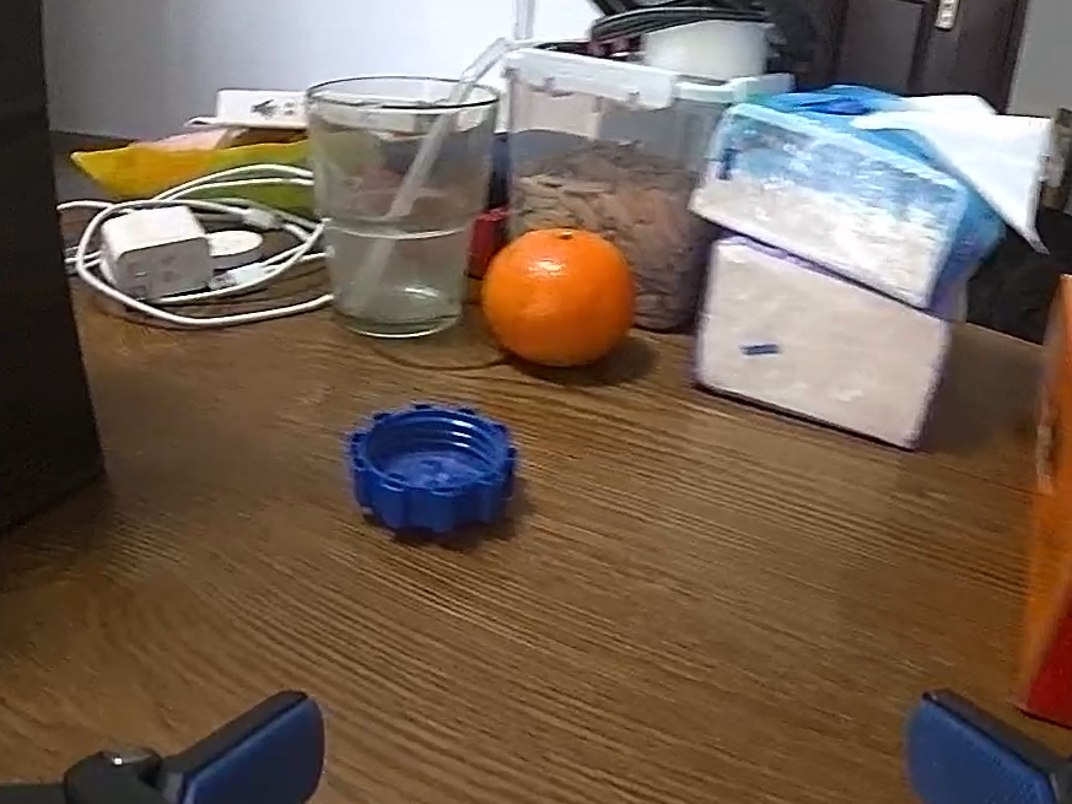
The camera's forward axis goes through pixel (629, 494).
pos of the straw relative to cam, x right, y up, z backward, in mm [-77, 132, -357]
